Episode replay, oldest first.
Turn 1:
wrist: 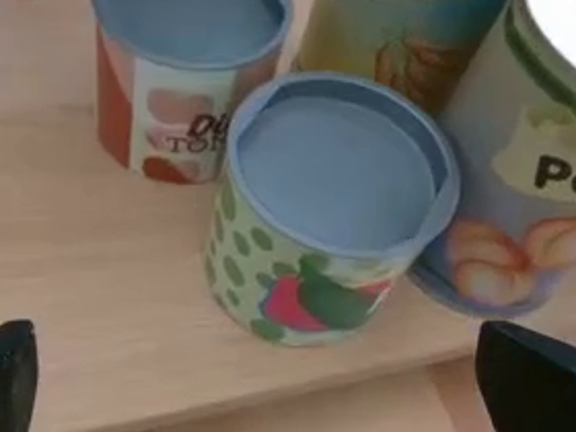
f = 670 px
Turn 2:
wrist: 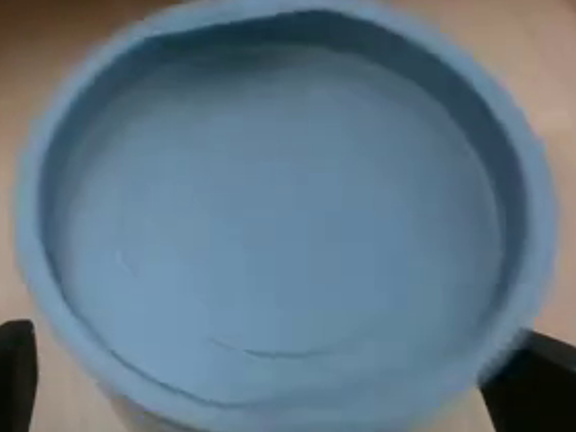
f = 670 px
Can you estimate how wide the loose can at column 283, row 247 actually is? It's about 0.064 metres across.
